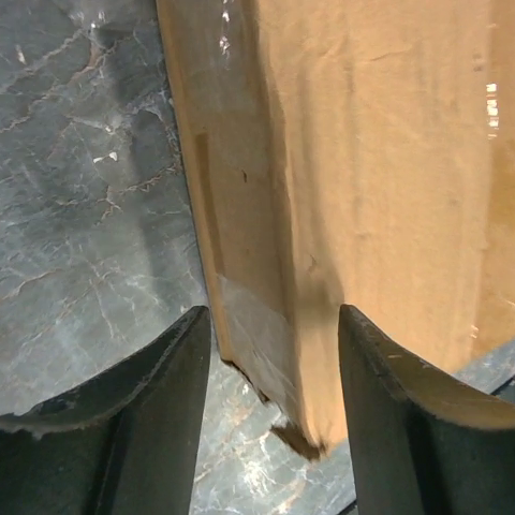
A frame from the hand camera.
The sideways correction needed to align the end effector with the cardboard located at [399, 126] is 0.041m right.
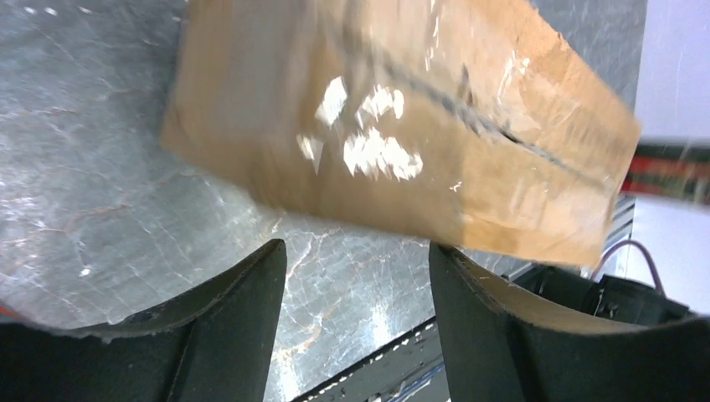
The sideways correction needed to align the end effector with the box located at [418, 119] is 0.018m right.
